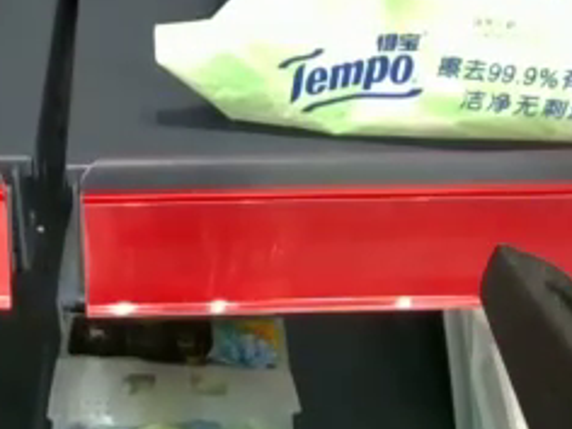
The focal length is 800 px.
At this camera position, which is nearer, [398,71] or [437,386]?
[398,71]

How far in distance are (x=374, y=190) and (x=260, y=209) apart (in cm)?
3.4

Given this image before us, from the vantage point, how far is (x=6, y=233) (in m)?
0.232

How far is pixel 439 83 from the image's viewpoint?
9.70 inches

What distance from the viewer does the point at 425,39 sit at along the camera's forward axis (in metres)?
0.241

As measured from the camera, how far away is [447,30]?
23.9cm

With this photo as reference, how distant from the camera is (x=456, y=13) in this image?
0.237 meters

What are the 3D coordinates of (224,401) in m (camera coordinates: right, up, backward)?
(-0.034, -0.102, -0.428)

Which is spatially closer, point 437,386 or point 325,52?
point 325,52

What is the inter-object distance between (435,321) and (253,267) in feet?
1.740

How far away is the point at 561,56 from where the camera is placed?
0.240 m

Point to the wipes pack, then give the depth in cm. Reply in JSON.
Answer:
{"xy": [483, 10], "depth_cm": 23.7}

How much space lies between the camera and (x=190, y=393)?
0.429 m

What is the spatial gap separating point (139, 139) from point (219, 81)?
3.3cm

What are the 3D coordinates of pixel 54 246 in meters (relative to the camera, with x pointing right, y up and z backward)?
(-0.076, -0.010, -0.254)

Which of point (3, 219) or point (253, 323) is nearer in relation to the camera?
point (3, 219)

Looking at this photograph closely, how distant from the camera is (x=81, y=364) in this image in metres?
0.428
